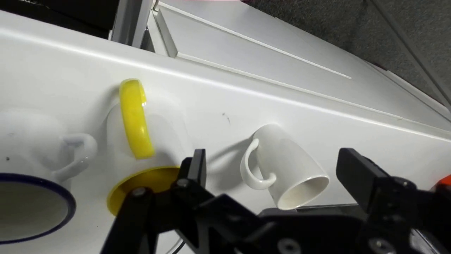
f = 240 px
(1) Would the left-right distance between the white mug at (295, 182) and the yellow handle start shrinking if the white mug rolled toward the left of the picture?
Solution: yes
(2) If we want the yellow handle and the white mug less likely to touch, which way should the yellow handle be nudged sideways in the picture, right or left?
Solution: left
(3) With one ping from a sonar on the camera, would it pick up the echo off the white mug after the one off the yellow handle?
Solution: yes
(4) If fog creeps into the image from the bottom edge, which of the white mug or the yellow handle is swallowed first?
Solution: the white mug
